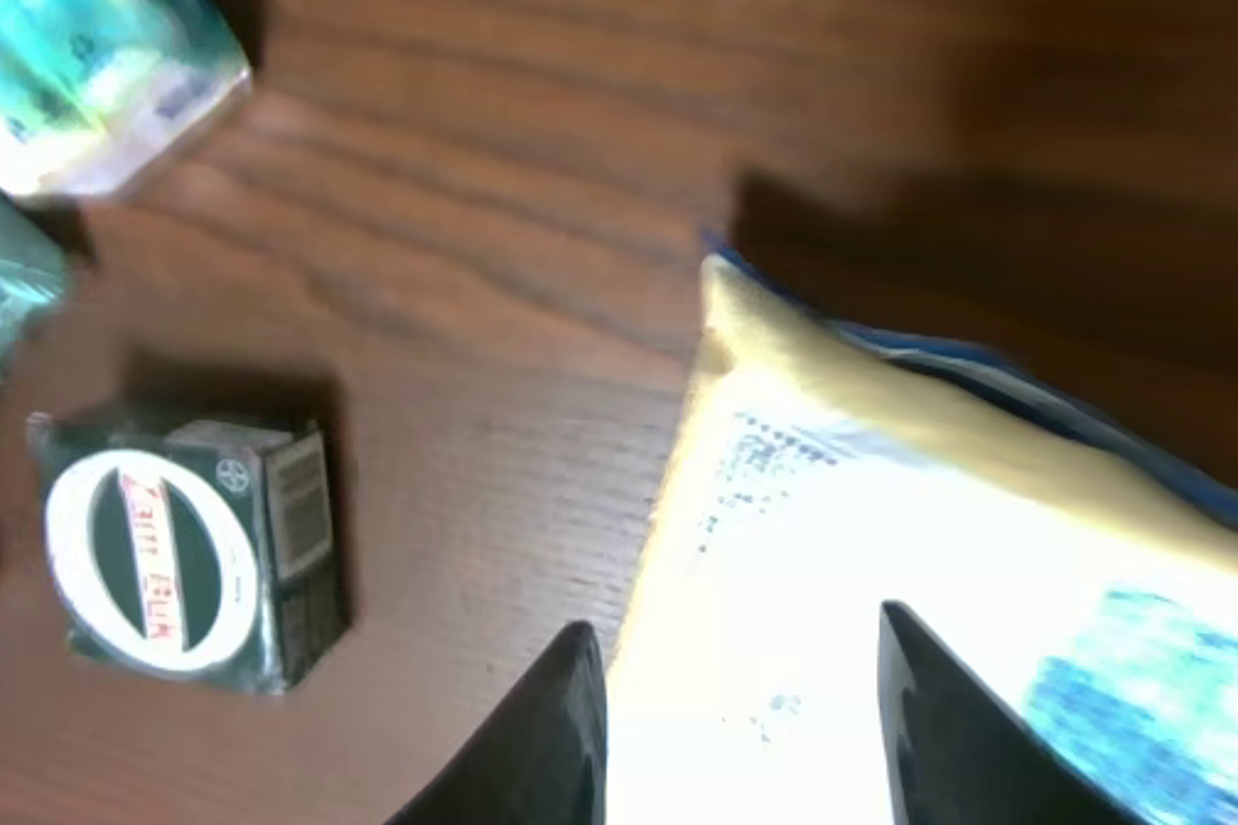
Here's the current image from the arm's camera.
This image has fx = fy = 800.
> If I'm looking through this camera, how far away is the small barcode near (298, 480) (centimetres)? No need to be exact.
18 cm
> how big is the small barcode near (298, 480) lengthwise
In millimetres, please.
30 mm
